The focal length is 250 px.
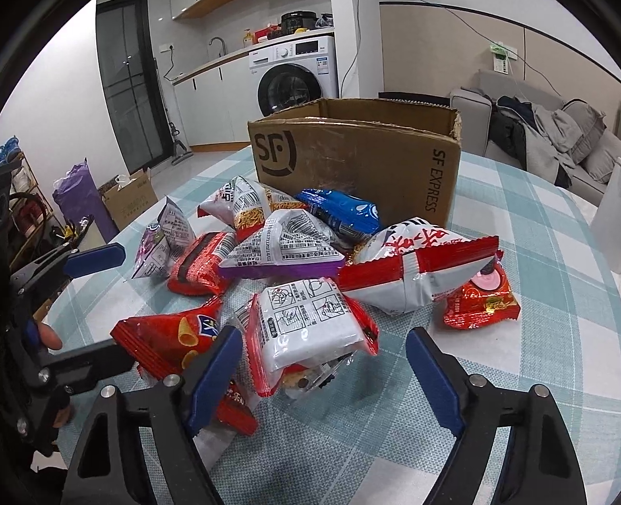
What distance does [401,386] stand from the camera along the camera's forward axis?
0.123 m

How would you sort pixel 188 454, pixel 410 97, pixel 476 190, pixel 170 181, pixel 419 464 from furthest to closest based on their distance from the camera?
1. pixel 170 181
2. pixel 410 97
3. pixel 476 190
4. pixel 419 464
5. pixel 188 454

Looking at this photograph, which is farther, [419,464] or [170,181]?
[170,181]

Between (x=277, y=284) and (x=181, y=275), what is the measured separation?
0.089 m

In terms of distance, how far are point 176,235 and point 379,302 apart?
0.611 feet

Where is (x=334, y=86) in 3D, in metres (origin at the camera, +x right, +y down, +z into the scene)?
(0.127, -1.014, 1.251)

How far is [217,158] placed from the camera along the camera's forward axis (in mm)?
2027

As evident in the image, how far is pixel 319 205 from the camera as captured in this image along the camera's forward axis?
18.2 cm

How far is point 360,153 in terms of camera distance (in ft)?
0.591

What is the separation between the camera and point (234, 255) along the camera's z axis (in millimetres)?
169

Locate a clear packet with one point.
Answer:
(312, 381)

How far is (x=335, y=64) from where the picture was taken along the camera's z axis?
1.166 meters

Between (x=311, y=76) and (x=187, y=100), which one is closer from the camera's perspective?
(x=311, y=76)

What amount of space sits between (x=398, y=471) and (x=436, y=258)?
0.384ft

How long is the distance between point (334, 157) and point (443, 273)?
0.129 m

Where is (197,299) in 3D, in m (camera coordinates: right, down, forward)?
(-0.098, 0.039, 0.194)

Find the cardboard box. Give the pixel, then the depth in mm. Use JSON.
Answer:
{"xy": [352, 169], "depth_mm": 194}

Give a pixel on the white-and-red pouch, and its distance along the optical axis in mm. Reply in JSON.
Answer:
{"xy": [308, 323], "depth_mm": 115}

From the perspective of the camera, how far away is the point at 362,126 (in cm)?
16.4

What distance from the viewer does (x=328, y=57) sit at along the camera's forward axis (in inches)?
44.18
